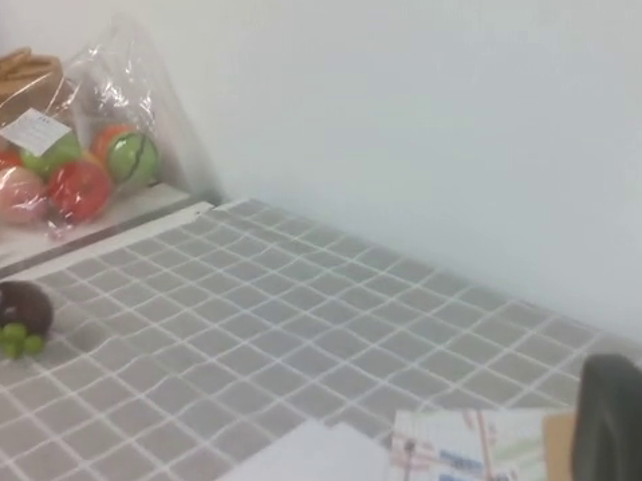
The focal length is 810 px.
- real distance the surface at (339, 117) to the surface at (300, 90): 6.7cm
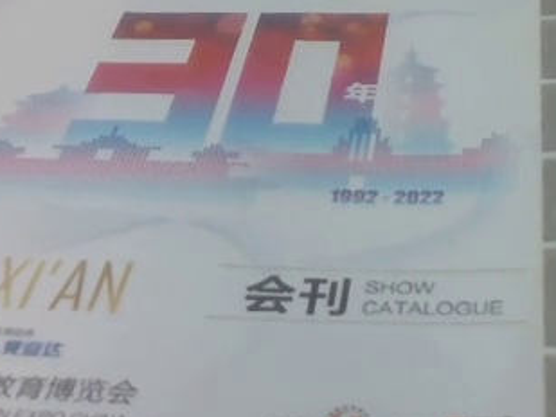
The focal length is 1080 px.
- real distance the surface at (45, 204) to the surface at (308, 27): 11.6cm
